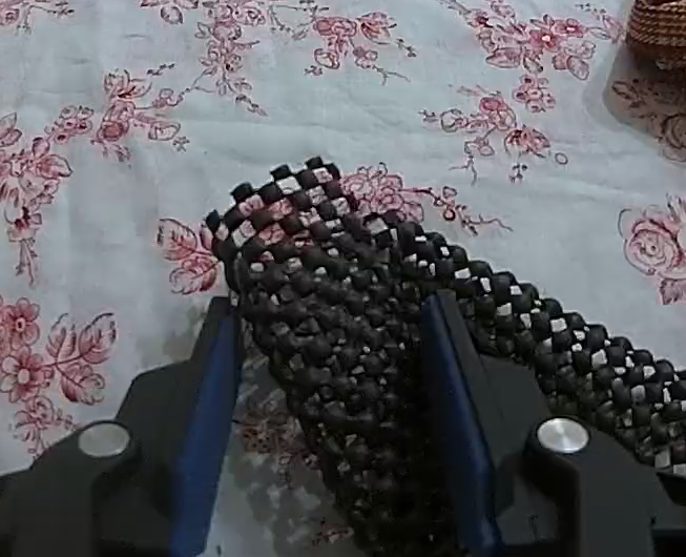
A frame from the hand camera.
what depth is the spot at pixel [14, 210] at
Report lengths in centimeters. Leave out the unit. 14.1
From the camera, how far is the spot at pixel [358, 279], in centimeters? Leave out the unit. 12.6
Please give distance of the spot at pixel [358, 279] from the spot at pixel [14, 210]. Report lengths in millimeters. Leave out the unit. 84
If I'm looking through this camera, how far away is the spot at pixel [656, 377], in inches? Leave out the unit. 4.6
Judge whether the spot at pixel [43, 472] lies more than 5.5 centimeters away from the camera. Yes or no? Yes.
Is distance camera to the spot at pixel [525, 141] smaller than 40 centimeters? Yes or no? Yes.
